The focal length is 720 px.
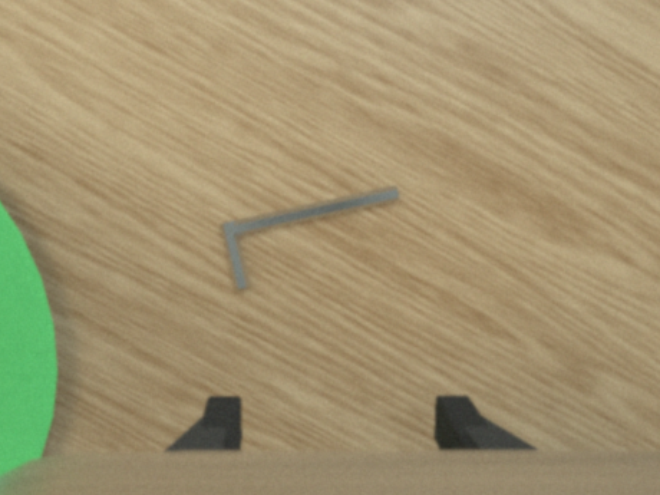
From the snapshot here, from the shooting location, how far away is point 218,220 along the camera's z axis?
297 mm

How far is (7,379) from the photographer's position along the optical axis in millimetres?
292

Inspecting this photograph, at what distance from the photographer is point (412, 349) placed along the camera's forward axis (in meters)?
0.311

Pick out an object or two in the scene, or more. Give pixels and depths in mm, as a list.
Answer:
- hex key [293, 217]: 293 mm

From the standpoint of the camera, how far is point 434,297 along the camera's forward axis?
308mm

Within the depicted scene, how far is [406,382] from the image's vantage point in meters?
0.314

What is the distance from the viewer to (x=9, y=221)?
10.92 inches

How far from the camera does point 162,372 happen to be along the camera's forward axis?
0.307 meters
